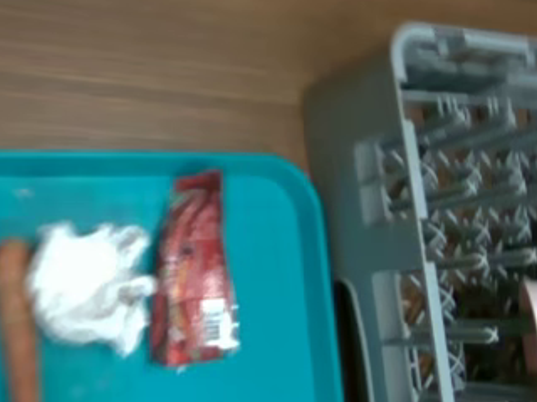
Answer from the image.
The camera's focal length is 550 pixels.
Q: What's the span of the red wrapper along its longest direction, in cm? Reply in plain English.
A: Lengthwise, the red wrapper comes in at around 12.6 centimeters.
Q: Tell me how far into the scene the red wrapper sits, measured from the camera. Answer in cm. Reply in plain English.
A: The range from the camera to the red wrapper is 37.1 centimeters.
